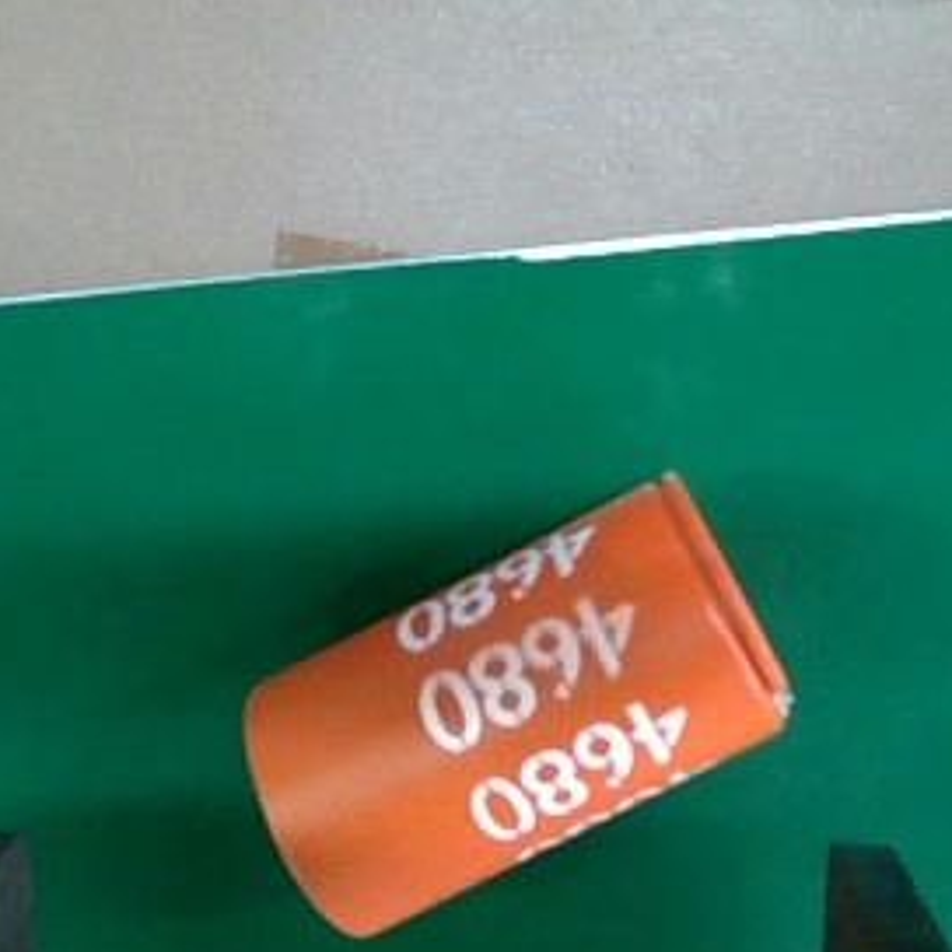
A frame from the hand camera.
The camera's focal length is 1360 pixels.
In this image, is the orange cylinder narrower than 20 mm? No.
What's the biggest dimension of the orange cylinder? 73 mm.
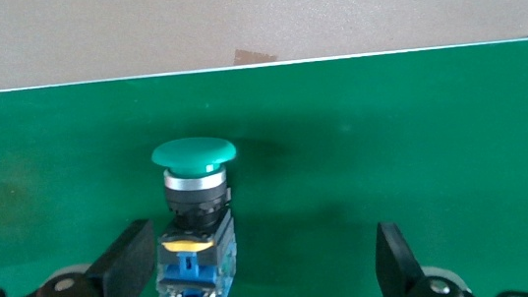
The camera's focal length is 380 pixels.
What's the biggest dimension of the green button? 38 mm.
